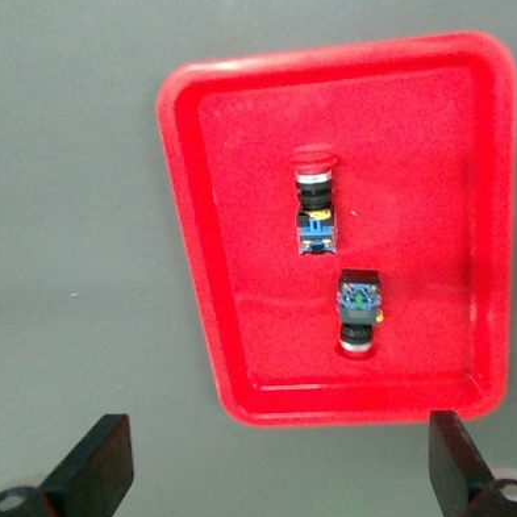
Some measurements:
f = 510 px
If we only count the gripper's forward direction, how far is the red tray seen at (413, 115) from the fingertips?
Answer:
25 cm.
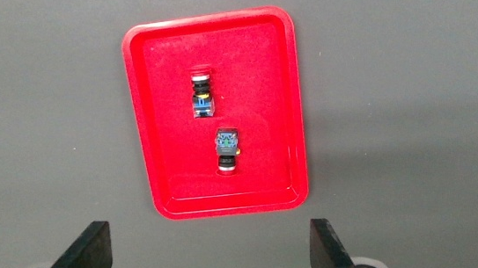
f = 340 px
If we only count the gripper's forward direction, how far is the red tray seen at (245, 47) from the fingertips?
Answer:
39 cm.
